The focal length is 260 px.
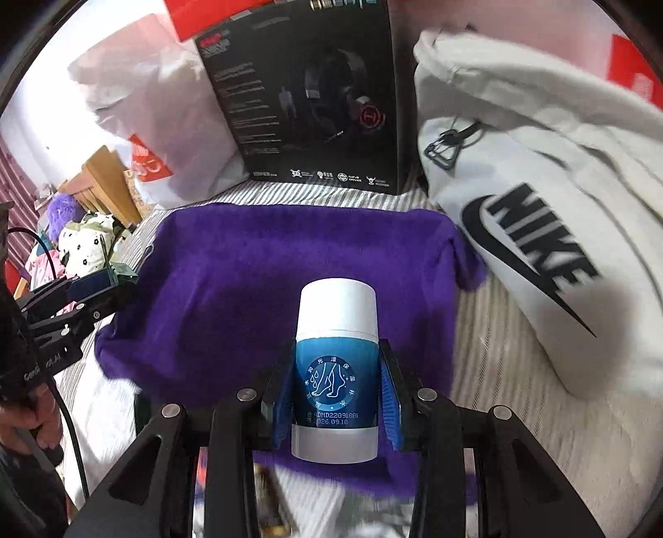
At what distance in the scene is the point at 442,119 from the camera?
184 mm

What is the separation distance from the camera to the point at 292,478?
14.3 cm

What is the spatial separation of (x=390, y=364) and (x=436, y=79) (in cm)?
19.0

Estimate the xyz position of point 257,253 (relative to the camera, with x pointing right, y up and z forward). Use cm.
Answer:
(-8.3, 2.9, 25.4)

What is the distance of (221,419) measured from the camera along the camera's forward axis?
2.35 inches

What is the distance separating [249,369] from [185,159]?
0.875ft

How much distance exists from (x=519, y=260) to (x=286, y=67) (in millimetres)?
261

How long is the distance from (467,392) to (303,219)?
20.6cm

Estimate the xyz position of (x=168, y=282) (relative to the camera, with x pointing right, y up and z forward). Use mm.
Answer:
(-203, 0, 258)

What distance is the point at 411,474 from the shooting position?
0.356ft

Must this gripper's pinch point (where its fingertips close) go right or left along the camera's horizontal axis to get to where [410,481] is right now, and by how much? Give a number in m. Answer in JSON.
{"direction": "right", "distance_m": 0.040}

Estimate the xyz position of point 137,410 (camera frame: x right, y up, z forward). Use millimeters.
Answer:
(-191, -123, 164)

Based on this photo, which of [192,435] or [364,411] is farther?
[364,411]

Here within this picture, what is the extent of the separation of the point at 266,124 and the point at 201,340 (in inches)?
9.57

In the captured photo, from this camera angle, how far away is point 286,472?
0.146 meters

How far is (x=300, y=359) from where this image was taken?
0.095 metres

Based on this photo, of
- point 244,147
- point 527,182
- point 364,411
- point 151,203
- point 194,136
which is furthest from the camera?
point 151,203

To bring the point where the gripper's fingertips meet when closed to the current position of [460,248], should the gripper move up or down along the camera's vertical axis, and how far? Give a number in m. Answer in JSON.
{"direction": "up", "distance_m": 0.062}

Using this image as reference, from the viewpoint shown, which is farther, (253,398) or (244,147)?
(244,147)

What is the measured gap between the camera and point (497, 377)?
15.9 cm

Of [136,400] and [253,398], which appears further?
[136,400]

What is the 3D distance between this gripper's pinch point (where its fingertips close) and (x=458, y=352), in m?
0.107

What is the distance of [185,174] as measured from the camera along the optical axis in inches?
10.78

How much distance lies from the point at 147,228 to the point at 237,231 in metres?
0.237

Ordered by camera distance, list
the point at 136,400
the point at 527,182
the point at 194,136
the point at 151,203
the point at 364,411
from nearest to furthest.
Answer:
the point at 364,411
the point at 527,182
the point at 136,400
the point at 194,136
the point at 151,203

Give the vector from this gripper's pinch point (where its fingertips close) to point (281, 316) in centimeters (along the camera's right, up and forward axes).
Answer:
(-4.8, 0.7, 8.3)

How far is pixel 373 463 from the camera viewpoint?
136 mm
